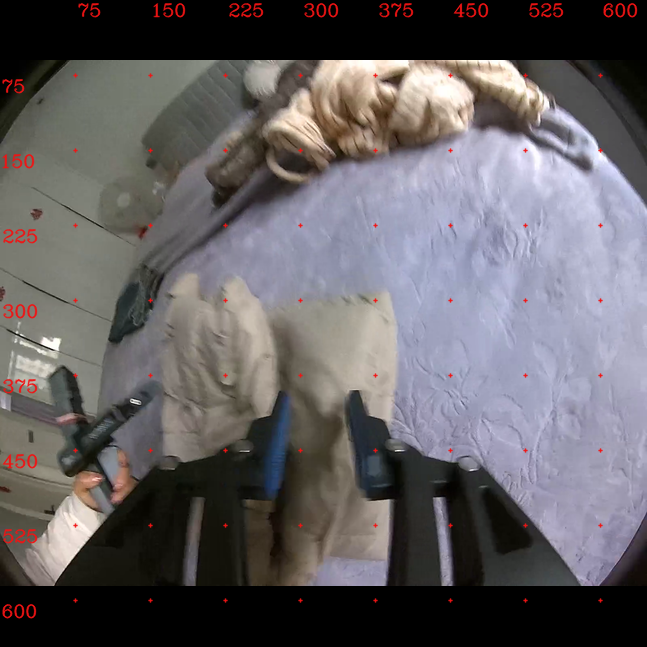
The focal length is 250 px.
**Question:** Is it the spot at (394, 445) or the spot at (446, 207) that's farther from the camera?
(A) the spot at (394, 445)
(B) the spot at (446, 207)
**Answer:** (B) the spot at (446, 207)

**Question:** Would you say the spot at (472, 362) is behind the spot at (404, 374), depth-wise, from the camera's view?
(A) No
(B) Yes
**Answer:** (A) No

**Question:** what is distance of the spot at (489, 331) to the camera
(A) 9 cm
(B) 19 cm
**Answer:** (B) 19 cm

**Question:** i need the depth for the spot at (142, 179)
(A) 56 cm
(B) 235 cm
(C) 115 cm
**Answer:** (C) 115 cm

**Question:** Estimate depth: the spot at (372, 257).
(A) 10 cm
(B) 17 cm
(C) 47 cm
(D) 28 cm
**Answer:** (D) 28 cm

